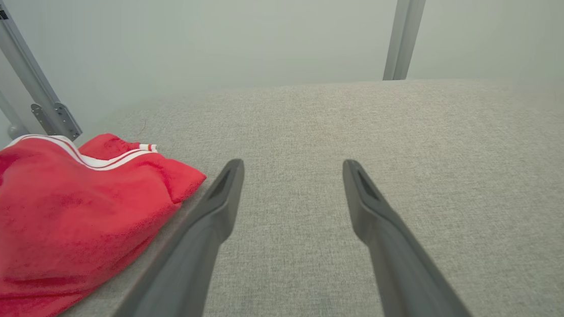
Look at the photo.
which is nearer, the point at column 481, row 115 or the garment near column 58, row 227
The garment near column 58, row 227.
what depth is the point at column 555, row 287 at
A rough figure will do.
148 millimetres.
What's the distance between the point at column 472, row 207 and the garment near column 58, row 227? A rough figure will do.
287 millimetres.
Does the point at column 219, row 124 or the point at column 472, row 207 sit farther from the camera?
The point at column 219, row 124.
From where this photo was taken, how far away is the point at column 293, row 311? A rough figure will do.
152 millimetres.
